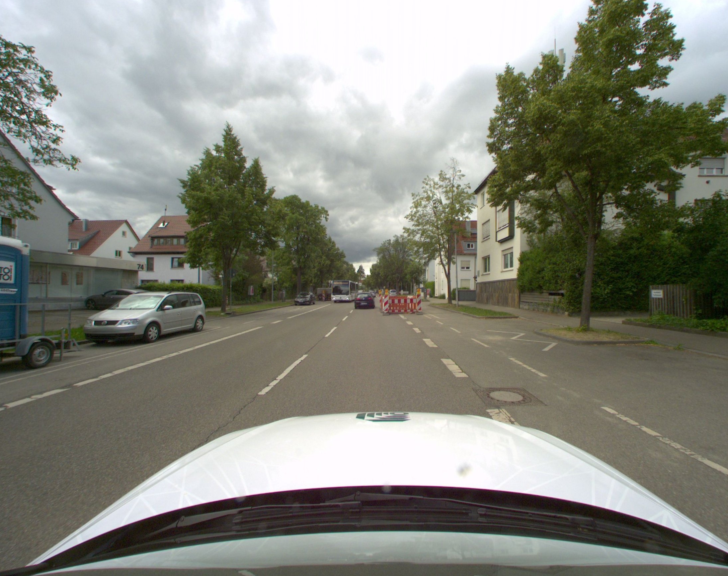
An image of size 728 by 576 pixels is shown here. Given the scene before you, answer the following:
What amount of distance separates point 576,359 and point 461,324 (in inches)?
288

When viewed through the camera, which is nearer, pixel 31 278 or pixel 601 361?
pixel 601 361

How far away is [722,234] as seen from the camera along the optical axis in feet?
27.0

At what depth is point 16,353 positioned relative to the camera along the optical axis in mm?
7052

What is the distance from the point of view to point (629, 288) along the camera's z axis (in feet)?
50.9

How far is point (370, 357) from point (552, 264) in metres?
14.4

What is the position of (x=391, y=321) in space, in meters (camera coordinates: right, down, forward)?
(1.43, 1.67, 16.13)

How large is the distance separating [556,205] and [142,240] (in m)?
50.9

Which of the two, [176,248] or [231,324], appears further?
[176,248]

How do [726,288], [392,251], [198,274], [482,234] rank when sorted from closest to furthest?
[726,288] < [482,234] < [198,274] < [392,251]

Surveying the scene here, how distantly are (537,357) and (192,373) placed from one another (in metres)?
7.18

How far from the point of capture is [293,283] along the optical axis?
53592 millimetres

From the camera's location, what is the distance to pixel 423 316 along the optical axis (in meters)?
18.8

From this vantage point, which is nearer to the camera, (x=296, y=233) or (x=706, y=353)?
(x=706, y=353)

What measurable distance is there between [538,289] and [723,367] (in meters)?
13.4

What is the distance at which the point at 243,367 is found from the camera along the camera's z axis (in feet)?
22.4

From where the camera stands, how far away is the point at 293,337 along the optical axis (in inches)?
434

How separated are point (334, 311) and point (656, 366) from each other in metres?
21.0

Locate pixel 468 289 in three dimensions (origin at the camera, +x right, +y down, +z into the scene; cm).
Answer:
(1420, 23, 4314)

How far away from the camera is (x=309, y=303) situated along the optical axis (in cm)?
3640

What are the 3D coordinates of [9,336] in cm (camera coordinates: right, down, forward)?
(-714, 97, 682)

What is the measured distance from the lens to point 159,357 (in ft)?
26.5

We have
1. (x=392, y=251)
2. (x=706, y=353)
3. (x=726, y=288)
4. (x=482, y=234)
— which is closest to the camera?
(x=706, y=353)
